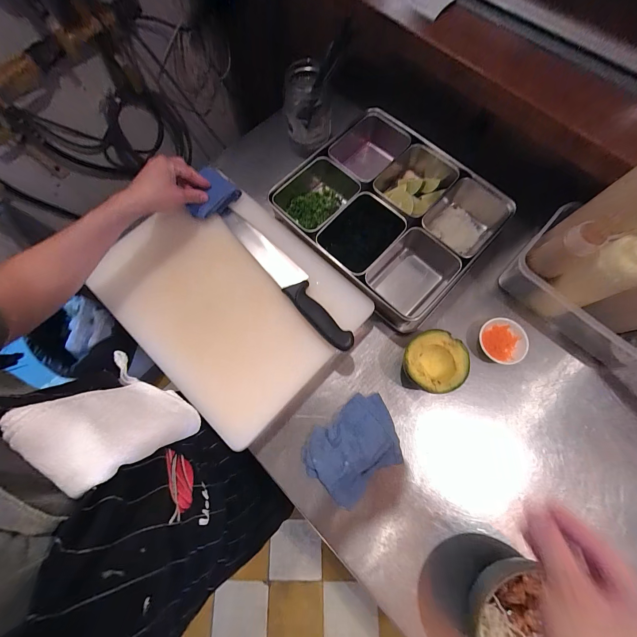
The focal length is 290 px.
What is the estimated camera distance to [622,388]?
0.453 m

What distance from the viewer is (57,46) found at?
1.896 ft

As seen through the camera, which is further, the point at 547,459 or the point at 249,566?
the point at 249,566

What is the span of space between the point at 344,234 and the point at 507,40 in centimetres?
43.3

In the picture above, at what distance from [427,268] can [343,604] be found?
1.251 metres

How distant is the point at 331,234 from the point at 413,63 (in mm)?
360

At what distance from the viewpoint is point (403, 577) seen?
0.393 m

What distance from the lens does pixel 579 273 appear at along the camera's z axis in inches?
15.22

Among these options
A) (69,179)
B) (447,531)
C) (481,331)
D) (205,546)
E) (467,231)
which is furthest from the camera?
(69,179)

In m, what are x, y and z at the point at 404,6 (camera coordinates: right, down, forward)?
(0.160, -0.581, 0.533)

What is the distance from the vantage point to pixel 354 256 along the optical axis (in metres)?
0.529

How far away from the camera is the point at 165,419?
261 millimetres

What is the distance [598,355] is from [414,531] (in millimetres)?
398

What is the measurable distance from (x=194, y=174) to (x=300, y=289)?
9.75 inches

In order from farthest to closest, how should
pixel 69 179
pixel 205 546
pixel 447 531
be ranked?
pixel 69 179 > pixel 447 531 > pixel 205 546

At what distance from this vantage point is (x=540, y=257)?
41.8cm

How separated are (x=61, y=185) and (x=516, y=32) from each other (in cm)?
111.1

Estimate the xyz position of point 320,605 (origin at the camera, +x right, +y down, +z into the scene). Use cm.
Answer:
(0.9, 105.0, 104.5)

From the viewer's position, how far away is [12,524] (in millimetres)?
153

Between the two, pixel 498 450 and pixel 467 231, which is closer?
pixel 498 450

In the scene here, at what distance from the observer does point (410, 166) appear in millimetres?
547

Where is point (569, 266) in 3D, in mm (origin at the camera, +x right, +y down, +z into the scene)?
(345, -71, 392)

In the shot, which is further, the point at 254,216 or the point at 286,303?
the point at 254,216
